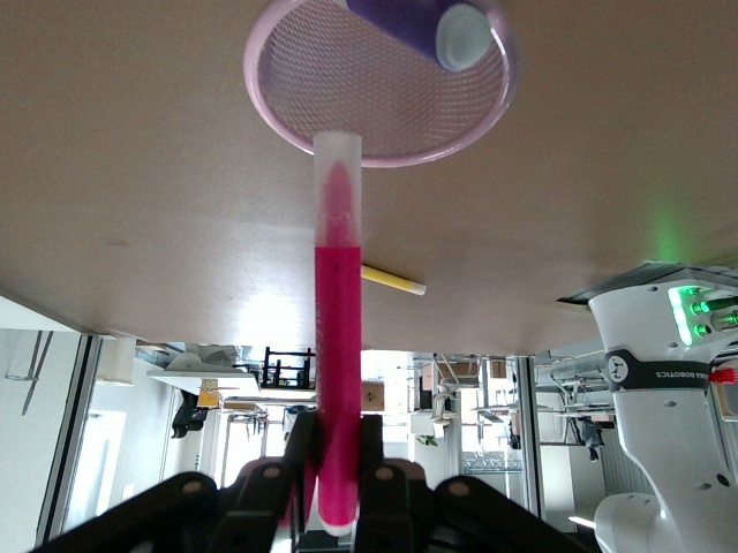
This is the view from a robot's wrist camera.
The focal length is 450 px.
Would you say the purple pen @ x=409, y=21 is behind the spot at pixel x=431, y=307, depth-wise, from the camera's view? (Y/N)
N
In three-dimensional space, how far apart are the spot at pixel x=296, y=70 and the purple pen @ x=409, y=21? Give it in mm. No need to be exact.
About 53 millimetres
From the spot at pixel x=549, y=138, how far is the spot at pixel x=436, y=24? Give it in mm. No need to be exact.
About 236 millimetres
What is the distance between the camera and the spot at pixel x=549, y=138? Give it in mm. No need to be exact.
About 327 millimetres
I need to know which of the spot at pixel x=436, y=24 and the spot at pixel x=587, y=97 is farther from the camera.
The spot at pixel x=587, y=97
